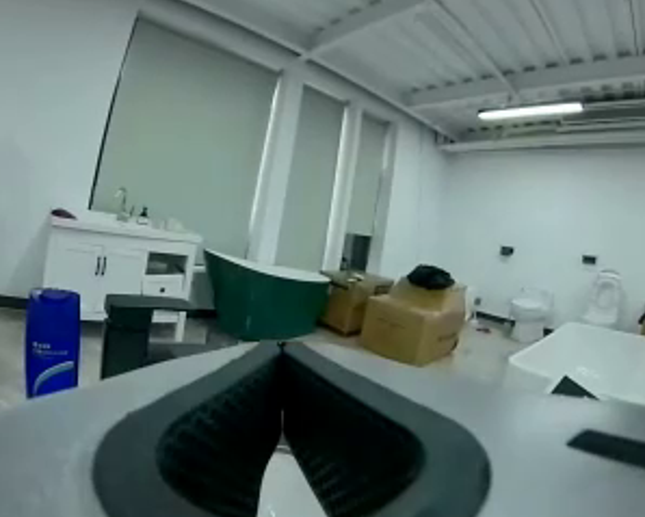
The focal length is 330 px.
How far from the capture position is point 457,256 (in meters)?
5.055

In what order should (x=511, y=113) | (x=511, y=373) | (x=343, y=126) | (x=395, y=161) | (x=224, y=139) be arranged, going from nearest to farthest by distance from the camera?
(x=511, y=373), (x=224, y=139), (x=511, y=113), (x=343, y=126), (x=395, y=161)

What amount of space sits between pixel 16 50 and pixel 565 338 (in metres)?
4.318

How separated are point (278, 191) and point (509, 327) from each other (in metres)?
3.614

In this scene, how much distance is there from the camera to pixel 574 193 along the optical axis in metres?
3.812

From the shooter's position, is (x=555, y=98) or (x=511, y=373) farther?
(x=555, y=98)

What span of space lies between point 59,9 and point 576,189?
599.0 centimetres

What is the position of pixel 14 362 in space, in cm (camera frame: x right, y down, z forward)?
(-163.6, 67.3, 135.2)

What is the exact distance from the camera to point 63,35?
1666 mm

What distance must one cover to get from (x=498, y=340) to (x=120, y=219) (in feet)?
13.487

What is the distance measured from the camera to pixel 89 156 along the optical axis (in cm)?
208.7

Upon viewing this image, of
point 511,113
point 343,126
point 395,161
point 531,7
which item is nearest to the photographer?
point 531,7

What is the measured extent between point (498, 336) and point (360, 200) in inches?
96.72

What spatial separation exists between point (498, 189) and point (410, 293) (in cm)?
260.2

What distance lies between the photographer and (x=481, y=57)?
257.1cm

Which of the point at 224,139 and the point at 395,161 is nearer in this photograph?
the point at 224,139

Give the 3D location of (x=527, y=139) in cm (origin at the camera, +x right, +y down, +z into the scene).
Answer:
(288.7, -151.1, 402.2)

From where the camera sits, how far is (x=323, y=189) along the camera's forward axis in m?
3.851

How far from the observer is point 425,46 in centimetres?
282.2

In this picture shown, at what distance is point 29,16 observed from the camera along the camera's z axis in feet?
4.700

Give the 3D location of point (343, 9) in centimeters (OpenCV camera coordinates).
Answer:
(24.7, -219.2, 238.3)

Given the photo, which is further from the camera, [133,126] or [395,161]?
[395,161]

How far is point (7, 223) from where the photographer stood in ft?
5.810
